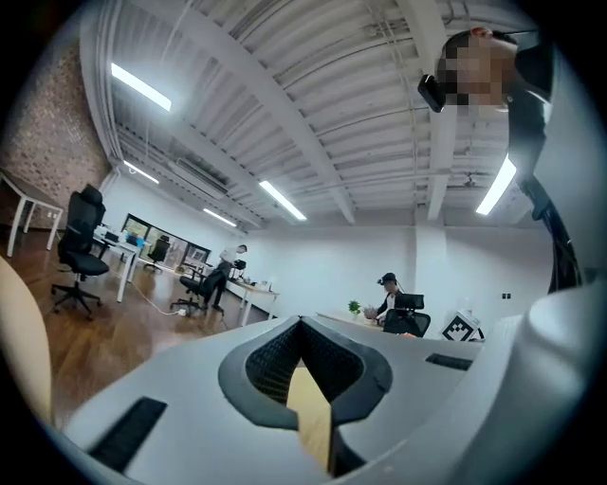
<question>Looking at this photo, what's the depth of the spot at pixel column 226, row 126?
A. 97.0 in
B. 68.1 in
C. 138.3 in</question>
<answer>B</answer>
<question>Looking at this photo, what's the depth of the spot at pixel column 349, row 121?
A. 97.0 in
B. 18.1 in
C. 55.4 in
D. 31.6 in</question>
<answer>C</answer>
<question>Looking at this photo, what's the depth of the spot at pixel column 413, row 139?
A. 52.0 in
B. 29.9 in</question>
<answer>A</answer>
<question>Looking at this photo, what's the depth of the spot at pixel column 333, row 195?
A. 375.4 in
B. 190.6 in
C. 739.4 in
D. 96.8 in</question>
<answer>D</answer>
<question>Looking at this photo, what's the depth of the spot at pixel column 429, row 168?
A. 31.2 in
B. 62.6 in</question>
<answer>B</answer>
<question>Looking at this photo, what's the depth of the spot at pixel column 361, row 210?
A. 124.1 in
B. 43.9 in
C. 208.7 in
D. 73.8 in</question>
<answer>A</answer>
